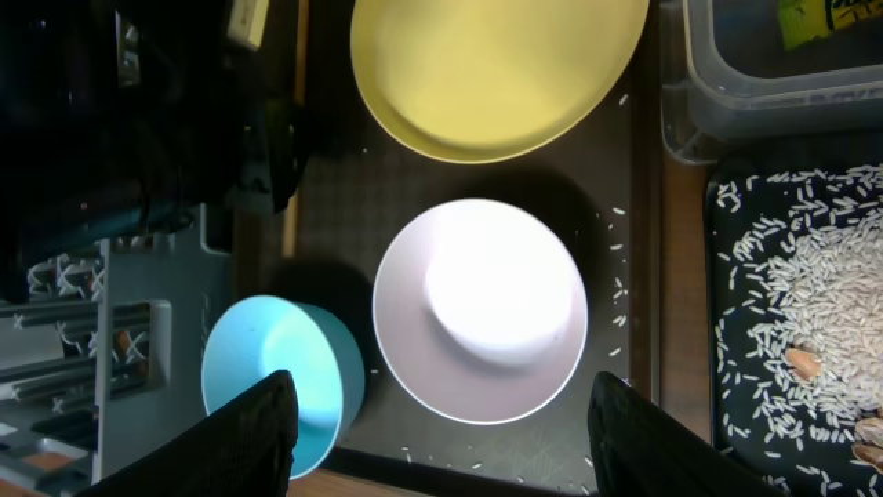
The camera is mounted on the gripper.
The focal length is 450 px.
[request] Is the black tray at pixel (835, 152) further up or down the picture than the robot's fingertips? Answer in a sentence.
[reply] The black tray at pixel (835, 152) is further up in the picture.
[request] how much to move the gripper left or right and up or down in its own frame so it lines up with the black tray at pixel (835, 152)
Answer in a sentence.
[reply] To line the gripper up with the black tray at pixel (835, 152) in its own frame, it should move 19.1 cm to the right and 2.4 cm up.
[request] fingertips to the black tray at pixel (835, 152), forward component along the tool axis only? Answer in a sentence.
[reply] The along-axis distance from the fingertips to the black tray at pixel (835, 152) works out to 14.3 cm.
